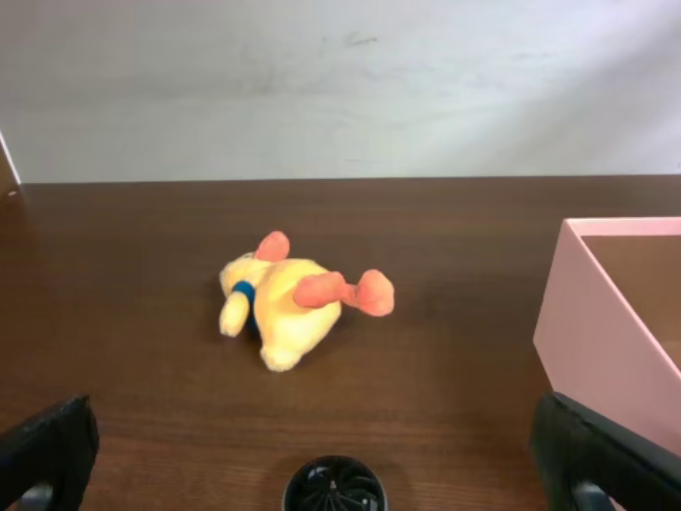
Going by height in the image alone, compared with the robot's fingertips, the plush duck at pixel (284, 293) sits higher.
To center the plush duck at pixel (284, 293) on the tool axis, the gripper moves 0.022 metres left and 0.090 metres down.
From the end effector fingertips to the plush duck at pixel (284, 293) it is 0.224 metres.
